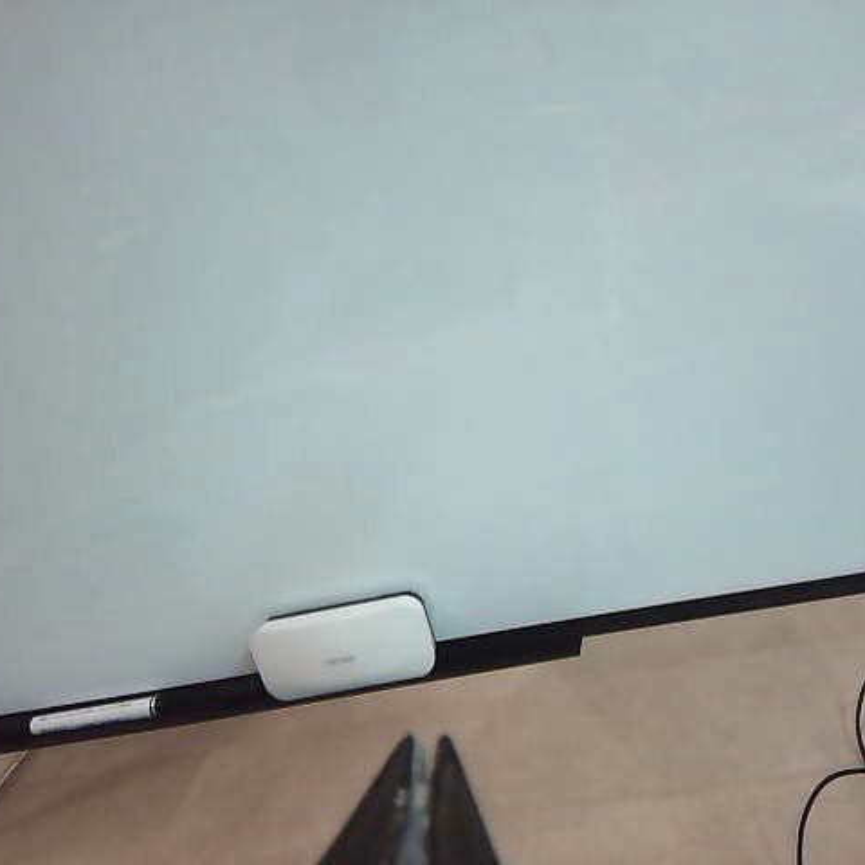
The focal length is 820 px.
<question>how much left or right till im lined up with the whiteboard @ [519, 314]
Answer in centimetres.</question>
<answer>Right by 1.0 centimeters</answer>
<question>How far is the whiteboard beyond where the jaws currently end, along the gripper axis?
A) 71.3 centimeters
B) 42.1 centimeters
C) 204.5 centimeters
D) 120.7 centimeters</question>
<answer>B) 42.1 centimeters</answer>
